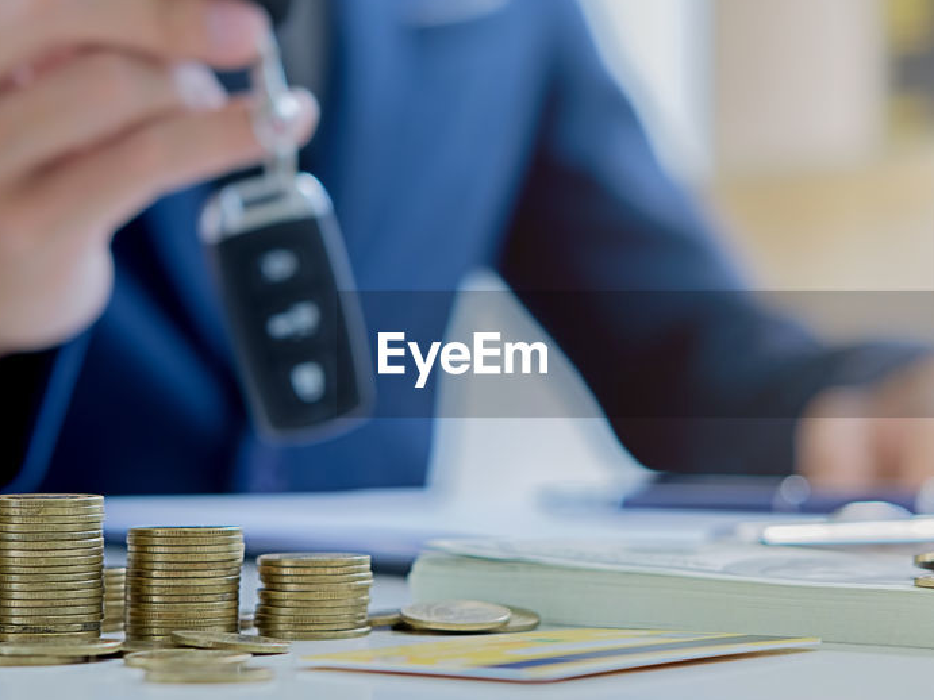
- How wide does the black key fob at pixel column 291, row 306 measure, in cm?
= 3.7
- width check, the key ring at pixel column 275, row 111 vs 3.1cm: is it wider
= nope
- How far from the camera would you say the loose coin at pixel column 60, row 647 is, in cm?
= 39.2
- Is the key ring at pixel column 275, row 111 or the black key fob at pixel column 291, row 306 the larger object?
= black key fob
